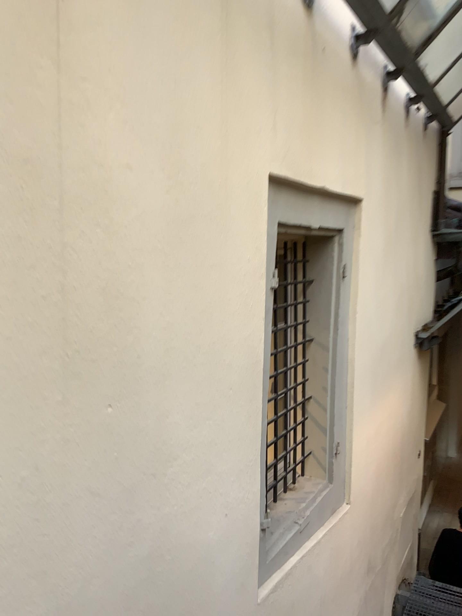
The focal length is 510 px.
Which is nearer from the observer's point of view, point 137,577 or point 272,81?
point 137,577

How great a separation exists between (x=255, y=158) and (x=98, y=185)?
742 millimetres

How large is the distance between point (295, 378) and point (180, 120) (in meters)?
1.62

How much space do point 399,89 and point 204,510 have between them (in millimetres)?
2682

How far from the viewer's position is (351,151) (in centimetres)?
256

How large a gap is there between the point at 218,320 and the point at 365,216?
1.61m

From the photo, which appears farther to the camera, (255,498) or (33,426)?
(255,498)

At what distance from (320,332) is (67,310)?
195 cm

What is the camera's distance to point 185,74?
1.32 meters

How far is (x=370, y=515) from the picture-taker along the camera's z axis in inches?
137

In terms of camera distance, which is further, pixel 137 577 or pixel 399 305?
pixel 399 305

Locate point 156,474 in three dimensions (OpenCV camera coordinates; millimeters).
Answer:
(-198, 439, 1342)

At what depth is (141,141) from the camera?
1188 mm

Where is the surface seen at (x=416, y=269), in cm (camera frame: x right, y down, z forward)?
(152, -30, 423)

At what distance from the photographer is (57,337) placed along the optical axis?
101 cm

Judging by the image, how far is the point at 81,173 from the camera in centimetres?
104

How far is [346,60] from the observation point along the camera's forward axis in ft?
7.83

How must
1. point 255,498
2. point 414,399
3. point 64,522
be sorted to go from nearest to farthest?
point 64,522 < point 255,498 < point 414,399

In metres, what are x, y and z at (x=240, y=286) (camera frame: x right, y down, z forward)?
(0.03, -0.06, 1.66)

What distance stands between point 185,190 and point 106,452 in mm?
685

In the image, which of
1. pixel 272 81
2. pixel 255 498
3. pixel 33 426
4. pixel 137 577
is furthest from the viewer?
pixel 255 498

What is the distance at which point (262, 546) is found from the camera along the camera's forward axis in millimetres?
2141

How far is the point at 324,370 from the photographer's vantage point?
9.34ft
